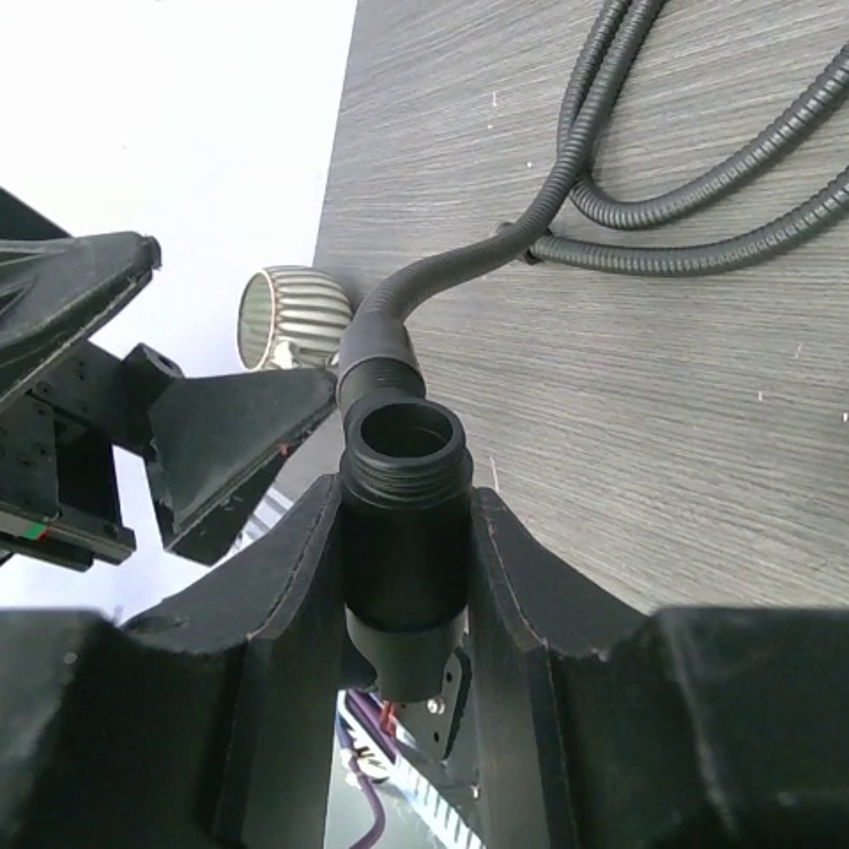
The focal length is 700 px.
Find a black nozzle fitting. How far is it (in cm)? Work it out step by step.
Location: (407, 464)
Endpoints: (342, 544), (467, 544)
Apparent span = 467 - 342 = 125 px
Actual span ~ 1.9 cm
Depth = focal length * actual span / apparent span = 700 * 1.9 / 125 = 10.6 cm
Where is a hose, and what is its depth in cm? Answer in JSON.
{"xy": [581, 122], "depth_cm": 36.3}
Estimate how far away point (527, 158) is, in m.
0.414
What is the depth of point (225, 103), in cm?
63.6
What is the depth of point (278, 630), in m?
0.072
